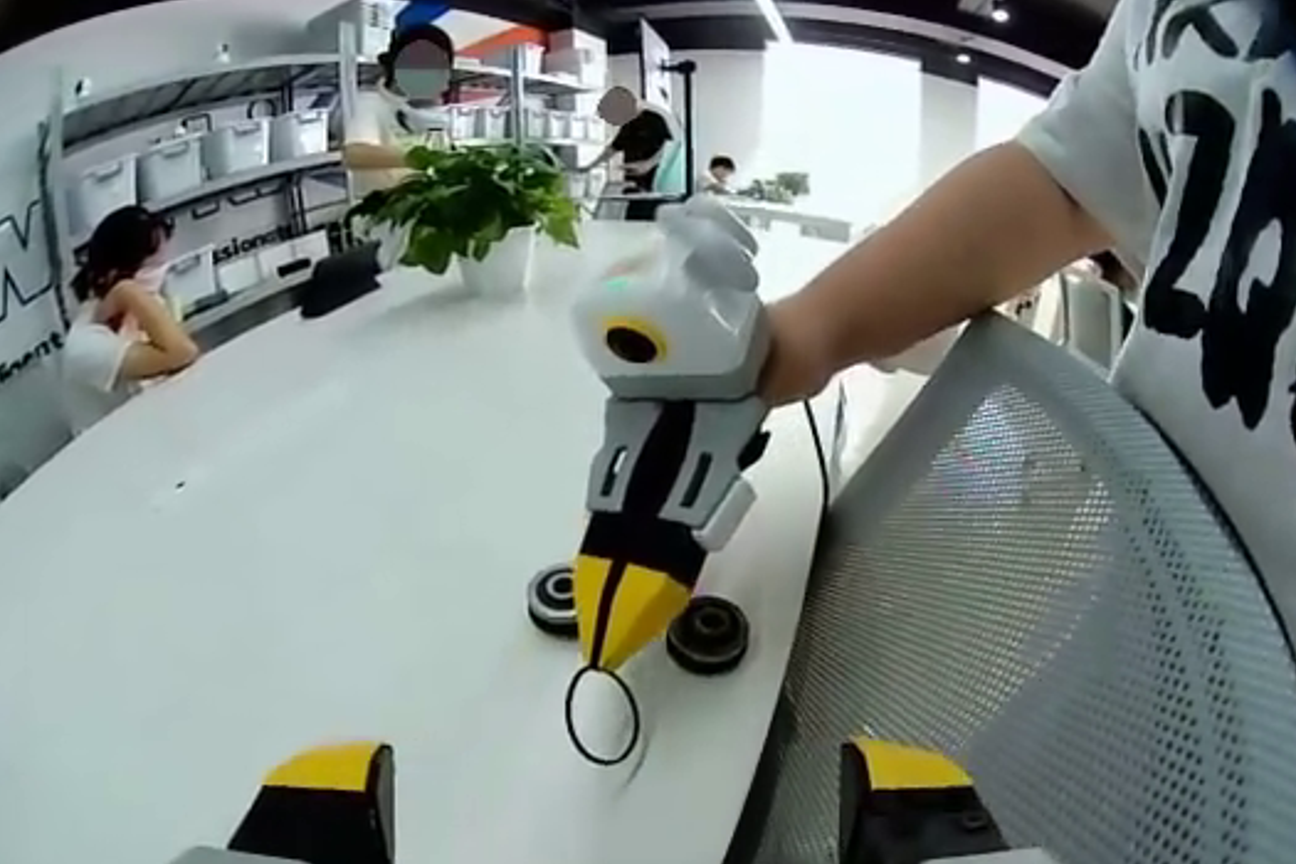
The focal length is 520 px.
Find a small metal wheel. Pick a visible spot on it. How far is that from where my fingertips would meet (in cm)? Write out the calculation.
Where the fingertips would meet: at (653, 757), depth ≈ 11.6 cm
Small metal wheel: at (709, 638), depth ≈ 25.7 cm
Forward = object depth − fingertip depth = 25.7 − 11.6 = 14.1 cm
Right of the fingertips ≈ 3.2 cm
Down from the fingertips ≈ 0.5 cm
Total distance = √(forward² + right² + down²) = √(14.1² + 3.2² + 0.5²) = 14.5 cm
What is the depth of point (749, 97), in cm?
360.6
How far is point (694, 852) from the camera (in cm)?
18.6
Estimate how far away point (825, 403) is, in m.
0.505
